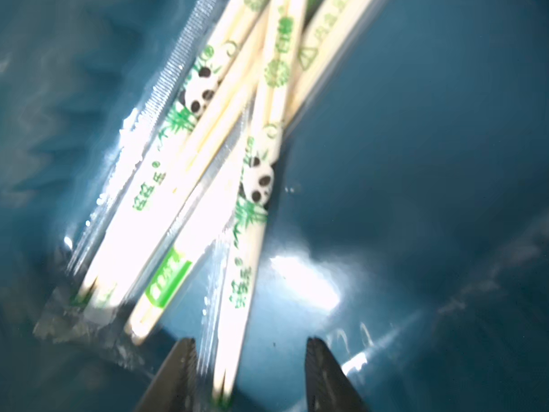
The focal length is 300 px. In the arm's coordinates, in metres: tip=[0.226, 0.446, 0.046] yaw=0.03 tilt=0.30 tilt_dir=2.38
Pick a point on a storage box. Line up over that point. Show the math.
Storage box: pixel (482, 139)
Spot straight below the gripper: (265, 290)
Error right in the picture ≈ 0.067 m
Error up in the picture ≈ 0.060 m
Picture right, in the arm's axes = (cos(yaw), sin(yaw)) = (cos(0.03), sin(0.03)) = (1.000, 0.030)
Picture up, in the arm's axes = (-sin(yaw), cos(yaw)) = (-0.030, 1.000)
Move = error right * picture right + error up * picture up = 0.067 * (1.000, 0.030) + 0.060 * (-0.030, 1.000) = (0.065, 0.062) m
New position = tip + move = (0.226, 0.446) + (0.065, 0.062) = (0.291, 0.508) m
Length of the move = sqrt(0.065^2 + 0.062^2) = 0.090 m
Lined up already (within 0.02 m)? 0.090 >= 0.02, so no
